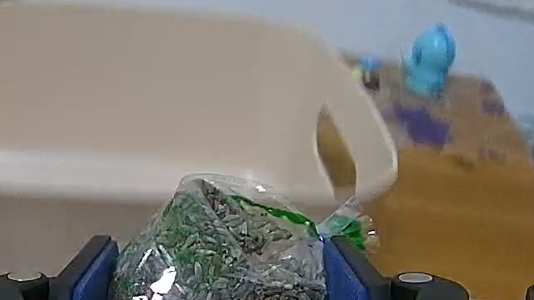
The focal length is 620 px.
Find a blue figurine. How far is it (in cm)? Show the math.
Location: (425, 66)
Endpoints: (414, 93), (443, 25)
Span in pixels = √((443 - 414)² + (93 - 25)²) = 74 px
True span ≈ 7.6 cm
Distance = focal length × true span / span in pixels = 620 × 7.6 / 74 = 63.7 cm
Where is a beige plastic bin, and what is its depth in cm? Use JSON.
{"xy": [7, 133], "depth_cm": 41.1}
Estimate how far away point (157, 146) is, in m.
0.426
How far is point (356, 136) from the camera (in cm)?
30.9
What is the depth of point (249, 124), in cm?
42.2
